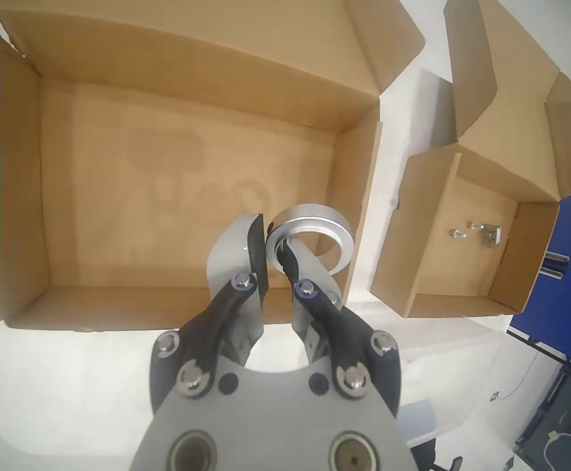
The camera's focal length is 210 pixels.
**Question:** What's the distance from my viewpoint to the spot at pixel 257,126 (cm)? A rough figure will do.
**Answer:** The spot at pixel 257,126 appears at a camera distance of 23 cm.

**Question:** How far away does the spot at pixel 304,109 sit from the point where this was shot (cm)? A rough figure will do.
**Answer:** Seen from the camera, the spot at pixel 304,109 lies at a depth of 22 cm.

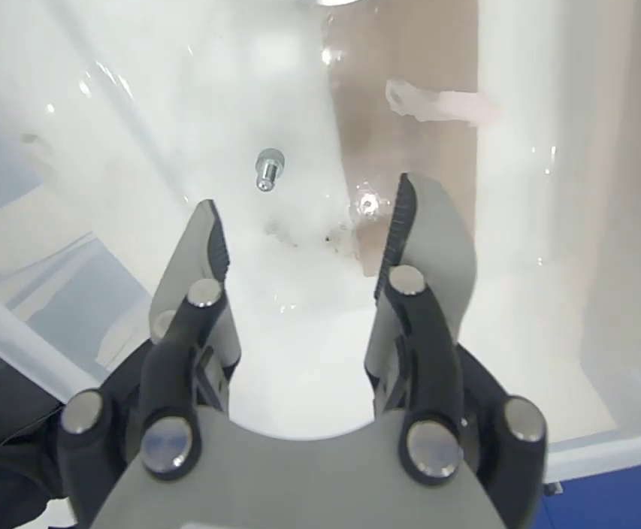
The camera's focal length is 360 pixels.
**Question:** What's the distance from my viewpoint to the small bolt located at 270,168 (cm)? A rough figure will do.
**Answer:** The small bolt located at 270,168 appears at a camera distance of 16 cm.

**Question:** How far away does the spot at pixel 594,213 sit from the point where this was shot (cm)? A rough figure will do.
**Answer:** Seen from the camera, the spot at pixel 594,213 lies at a depth of 19 cm.

